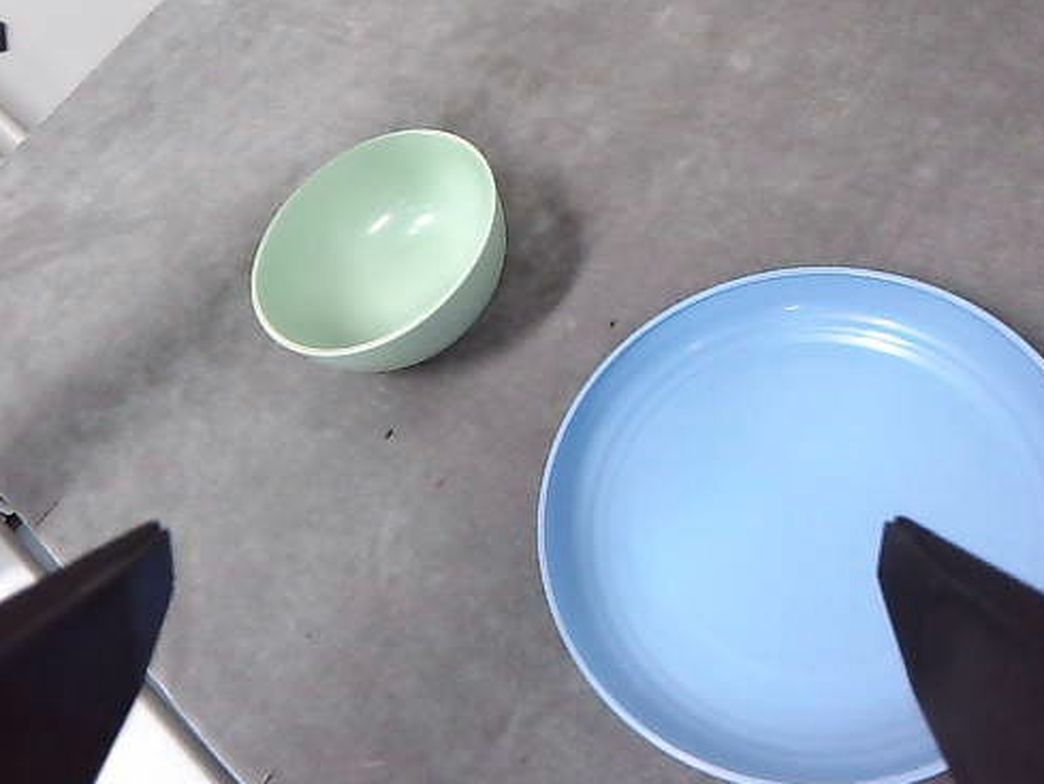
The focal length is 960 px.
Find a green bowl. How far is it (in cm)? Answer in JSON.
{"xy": [376, 263], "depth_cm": 53.8}
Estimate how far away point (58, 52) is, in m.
1.363
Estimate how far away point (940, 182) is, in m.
0.425
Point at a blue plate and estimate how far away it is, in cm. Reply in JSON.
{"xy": [733, 462], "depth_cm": 38.5}
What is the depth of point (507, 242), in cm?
50.7
